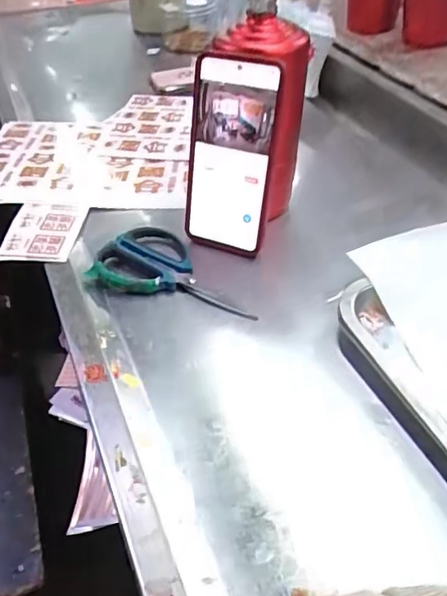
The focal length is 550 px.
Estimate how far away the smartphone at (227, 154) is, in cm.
50.4
